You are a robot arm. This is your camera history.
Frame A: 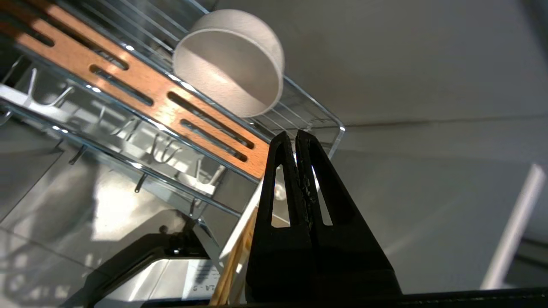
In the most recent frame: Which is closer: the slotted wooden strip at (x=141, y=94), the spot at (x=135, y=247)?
slotted wooden strip at (x=141, y=94)
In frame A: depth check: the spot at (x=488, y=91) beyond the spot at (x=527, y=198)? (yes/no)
yes
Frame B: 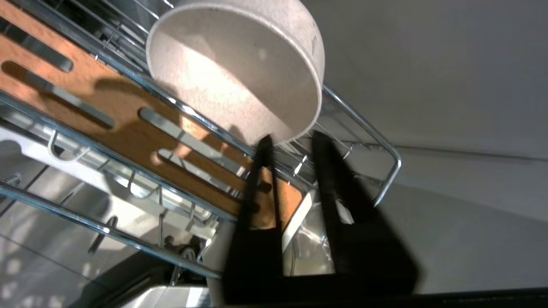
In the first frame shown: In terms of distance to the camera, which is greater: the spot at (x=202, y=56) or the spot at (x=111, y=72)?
spot at (x=202, y=56)
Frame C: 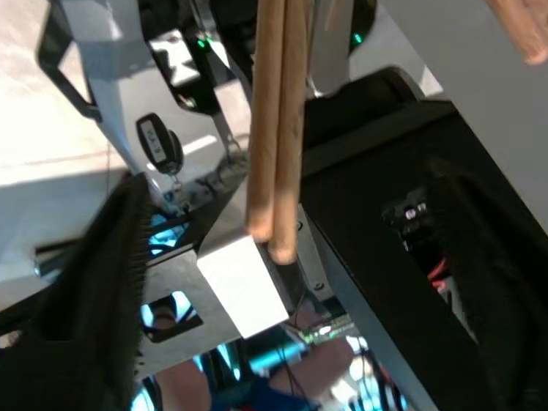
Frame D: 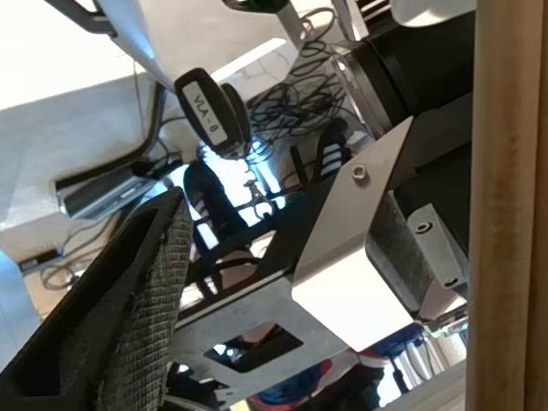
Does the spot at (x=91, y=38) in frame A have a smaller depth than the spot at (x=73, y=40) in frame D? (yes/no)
yes
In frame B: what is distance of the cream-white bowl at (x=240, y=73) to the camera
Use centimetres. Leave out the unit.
21.3
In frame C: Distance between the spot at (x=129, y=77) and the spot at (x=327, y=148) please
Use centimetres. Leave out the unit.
31.5
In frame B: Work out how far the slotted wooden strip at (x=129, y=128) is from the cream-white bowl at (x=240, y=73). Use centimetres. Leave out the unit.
8.8
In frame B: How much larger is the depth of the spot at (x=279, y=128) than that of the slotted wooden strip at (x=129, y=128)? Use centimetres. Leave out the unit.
2.8
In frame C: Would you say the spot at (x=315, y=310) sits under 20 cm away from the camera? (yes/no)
no
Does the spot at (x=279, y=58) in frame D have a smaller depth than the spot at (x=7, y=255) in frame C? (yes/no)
yes
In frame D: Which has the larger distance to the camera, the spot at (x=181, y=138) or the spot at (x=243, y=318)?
spot at (x=181, y=138)
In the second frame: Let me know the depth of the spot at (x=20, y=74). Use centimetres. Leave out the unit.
16.2
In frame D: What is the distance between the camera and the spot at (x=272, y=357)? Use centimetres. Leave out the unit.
43.3
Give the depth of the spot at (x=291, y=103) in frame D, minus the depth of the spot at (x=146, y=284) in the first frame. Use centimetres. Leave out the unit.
78.3
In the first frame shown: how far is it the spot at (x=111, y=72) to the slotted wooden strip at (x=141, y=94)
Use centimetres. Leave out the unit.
3.2
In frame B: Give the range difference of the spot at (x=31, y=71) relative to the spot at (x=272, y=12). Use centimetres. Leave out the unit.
2.5
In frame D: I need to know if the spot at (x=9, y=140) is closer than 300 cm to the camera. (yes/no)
yes
